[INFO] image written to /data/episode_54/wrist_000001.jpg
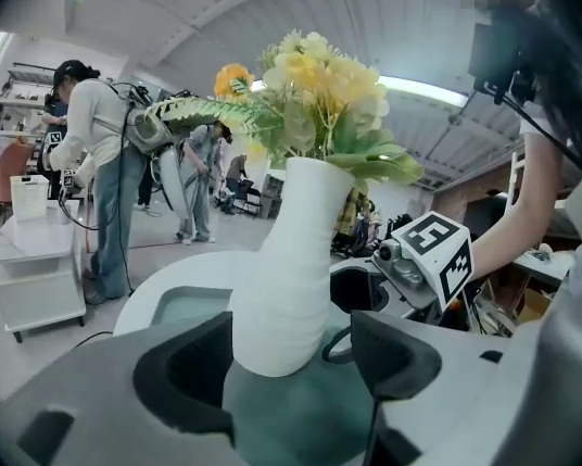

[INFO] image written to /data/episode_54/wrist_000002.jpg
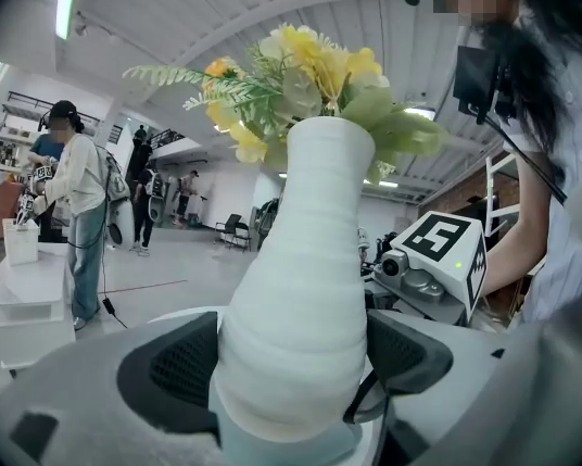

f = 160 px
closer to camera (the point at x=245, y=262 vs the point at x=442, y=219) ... point at x=442, y=219
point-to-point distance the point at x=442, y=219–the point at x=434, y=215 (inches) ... 0.5
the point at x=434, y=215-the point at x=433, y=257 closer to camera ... point at x=433, y=257
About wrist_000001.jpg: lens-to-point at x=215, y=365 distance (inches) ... 2.6
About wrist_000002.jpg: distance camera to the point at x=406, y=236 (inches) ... 5.9
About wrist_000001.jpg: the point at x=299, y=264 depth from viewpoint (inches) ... 4.6
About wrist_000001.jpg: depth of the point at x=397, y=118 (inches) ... 92.5
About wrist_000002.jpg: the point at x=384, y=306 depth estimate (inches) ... 5.5
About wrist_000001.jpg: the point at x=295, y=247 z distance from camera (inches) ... 4.6
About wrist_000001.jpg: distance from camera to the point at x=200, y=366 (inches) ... 2.2
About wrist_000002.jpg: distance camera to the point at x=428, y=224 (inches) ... 5.4
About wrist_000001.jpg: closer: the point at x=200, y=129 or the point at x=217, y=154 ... point at x=200, y=129
